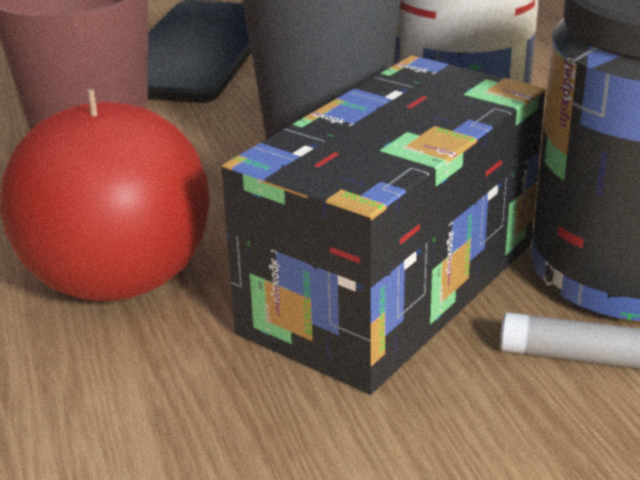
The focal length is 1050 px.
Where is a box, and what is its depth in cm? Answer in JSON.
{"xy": [381, 216], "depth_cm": 34.6}
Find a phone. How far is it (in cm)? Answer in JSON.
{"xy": [196, 51], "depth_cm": 65.1}
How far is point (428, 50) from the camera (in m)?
0.52
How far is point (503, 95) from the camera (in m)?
0.42
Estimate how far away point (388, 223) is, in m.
0.35
